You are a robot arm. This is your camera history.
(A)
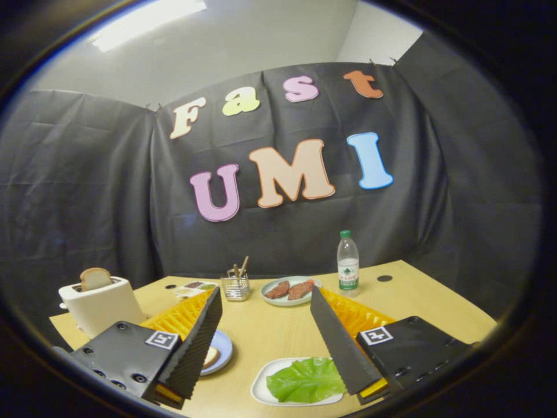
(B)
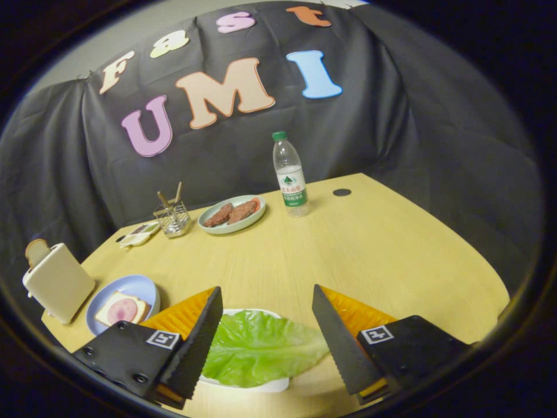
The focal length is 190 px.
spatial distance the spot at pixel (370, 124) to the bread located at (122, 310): 0.98m
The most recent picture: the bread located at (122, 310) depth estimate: 0.22m
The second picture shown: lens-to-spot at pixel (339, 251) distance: 0.32m
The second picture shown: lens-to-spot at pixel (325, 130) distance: 0.66m
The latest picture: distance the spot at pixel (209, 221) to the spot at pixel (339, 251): 0.37m
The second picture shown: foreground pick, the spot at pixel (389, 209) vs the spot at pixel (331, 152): The spot at pixel (389, 209)
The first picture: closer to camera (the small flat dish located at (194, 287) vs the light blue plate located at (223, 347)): The light blue plate
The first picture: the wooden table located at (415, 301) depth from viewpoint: 0.34m
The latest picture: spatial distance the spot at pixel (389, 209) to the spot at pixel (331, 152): 0.38m
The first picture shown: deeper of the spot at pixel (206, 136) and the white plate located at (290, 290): The spot at pixel (206, 136)
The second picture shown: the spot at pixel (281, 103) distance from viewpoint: 0.64m
